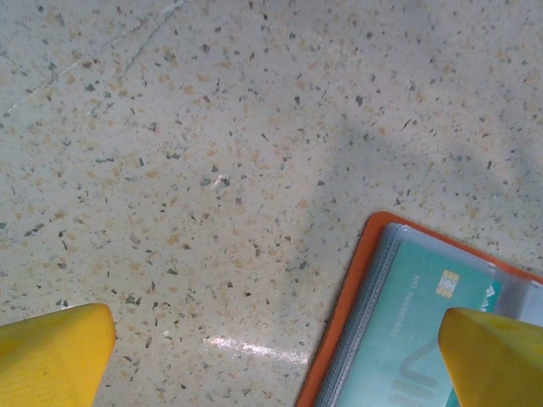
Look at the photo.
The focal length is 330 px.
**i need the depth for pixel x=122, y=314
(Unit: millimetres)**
124 millimetres

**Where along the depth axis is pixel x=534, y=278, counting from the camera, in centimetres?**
16.4 centimetres

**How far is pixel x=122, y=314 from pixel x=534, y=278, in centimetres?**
19.3 centimetres

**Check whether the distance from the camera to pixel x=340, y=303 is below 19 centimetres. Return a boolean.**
True

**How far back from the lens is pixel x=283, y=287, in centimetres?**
13.7 centimetres

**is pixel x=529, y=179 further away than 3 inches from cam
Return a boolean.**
True

